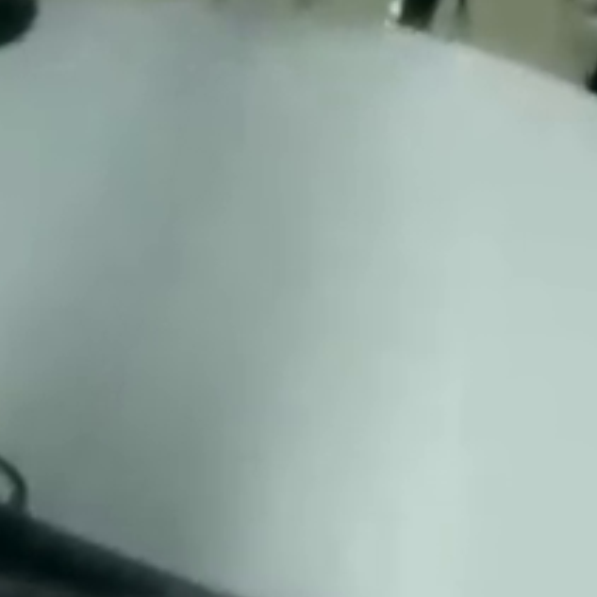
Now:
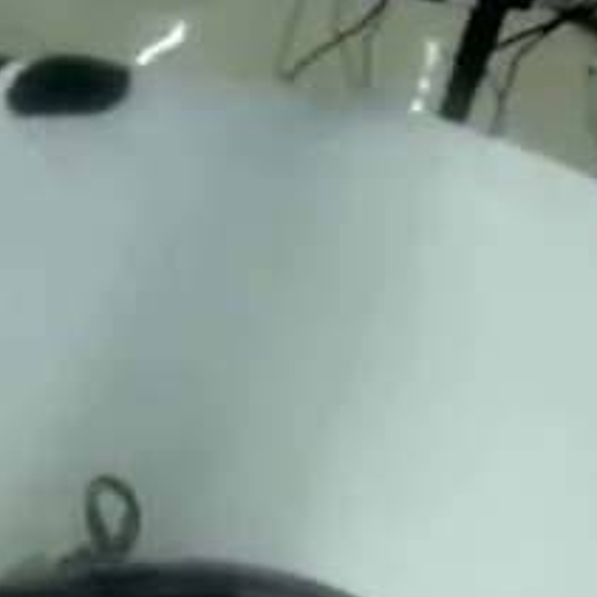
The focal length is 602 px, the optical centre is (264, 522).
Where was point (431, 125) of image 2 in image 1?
[384, 35]
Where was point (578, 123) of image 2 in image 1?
[556, 41]
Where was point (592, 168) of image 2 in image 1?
[570, 79]
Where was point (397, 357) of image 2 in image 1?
[337, 293]
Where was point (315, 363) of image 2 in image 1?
[238, 305]
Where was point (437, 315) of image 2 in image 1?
[386, 241]
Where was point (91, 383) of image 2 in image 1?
out of view
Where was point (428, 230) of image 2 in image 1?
[377, 146]
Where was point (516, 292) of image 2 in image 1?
[482, 213]
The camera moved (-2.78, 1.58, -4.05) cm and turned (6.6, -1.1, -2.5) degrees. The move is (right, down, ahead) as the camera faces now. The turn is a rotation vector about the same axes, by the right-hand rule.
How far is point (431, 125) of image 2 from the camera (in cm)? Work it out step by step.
In image 1: (384, 35)
Lens distortion: too large to triangulate
Depth ≈ 37.9 cm
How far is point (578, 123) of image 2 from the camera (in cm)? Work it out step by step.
In image 1: (556, 41)
Lens distortion: too large to triangulate
Depth ≈ 173.4 cm
